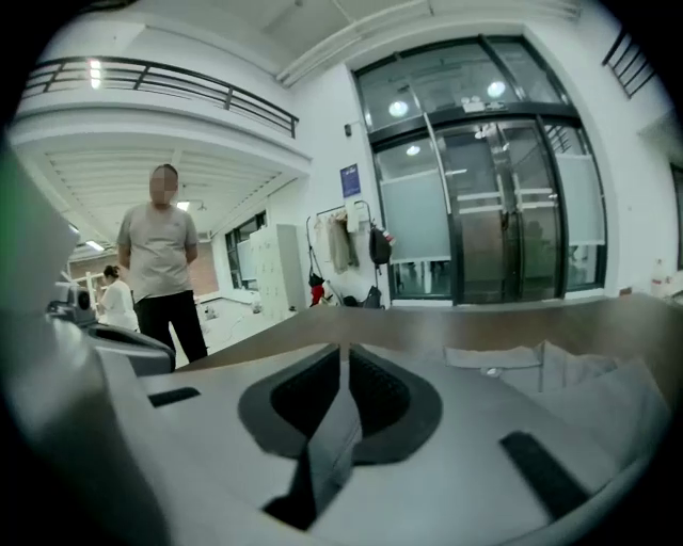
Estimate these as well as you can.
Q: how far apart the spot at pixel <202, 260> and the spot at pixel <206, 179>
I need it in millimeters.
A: Just about 4732 millimeters.
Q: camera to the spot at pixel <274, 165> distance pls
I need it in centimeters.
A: I'd estimate 203 centimeters.
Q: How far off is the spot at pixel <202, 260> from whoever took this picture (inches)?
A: Approximately 208 inches.
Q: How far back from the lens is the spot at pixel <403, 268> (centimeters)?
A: Around 234 centimeters.
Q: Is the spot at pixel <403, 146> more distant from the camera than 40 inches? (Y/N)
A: Y.
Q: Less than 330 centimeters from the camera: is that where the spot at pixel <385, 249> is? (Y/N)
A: Y.
